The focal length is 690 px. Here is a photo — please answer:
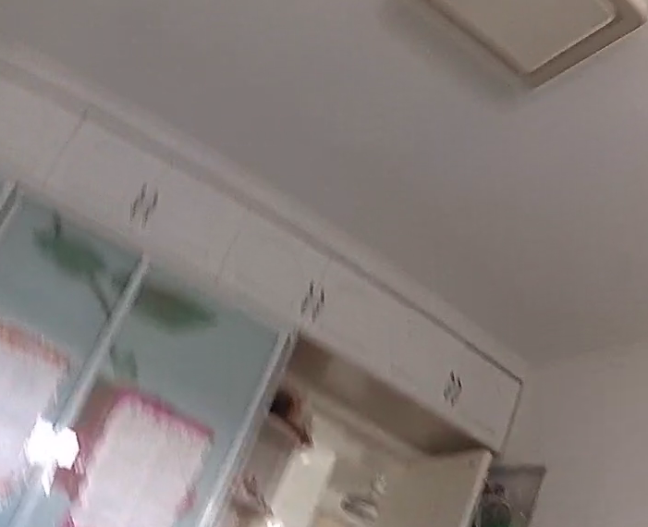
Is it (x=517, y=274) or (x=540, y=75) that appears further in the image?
(x=517, y=274)

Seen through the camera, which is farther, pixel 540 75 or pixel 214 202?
pixel 214 202

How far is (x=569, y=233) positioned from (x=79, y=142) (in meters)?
2.06

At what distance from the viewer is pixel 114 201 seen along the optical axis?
285.4cm

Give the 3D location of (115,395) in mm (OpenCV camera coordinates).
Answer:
(-833, 518, 2637)

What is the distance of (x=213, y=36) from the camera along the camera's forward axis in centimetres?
238.1

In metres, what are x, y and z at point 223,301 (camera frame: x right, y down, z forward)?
(-0.434, 0.165, 2.966)

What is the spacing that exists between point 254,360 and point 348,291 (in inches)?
22.98

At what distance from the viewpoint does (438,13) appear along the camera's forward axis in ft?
6.08

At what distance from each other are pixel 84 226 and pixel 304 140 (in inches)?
38.43

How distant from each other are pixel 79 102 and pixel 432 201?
1.56 m

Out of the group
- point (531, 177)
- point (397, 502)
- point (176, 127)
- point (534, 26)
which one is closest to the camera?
point (534, 26)

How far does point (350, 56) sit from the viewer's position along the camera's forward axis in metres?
2.25

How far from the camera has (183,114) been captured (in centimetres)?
284.9

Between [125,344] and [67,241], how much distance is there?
496mm

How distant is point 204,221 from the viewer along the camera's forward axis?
3015mm

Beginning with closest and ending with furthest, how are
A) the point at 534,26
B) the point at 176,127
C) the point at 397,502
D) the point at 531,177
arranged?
the point at 534,26, the point at 531,177, the point at 176,127, the point at 397,502

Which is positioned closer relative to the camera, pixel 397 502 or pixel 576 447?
pixel 576 447

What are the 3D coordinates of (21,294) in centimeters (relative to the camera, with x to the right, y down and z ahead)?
(-120.0, 9.7, 257.9)

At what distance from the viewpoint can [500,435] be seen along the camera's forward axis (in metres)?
3.47

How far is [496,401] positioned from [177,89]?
7.224 feet

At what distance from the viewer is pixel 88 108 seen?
9.502 feet

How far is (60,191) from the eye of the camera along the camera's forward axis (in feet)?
9.05
